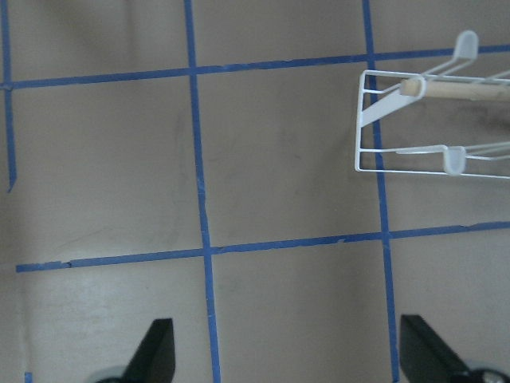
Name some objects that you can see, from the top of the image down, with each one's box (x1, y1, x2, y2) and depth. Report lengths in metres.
white wire rack: [355, 31, 510, 179], 0.324 m
wooden rod: [400, 78, 510, 101], 0.322 m

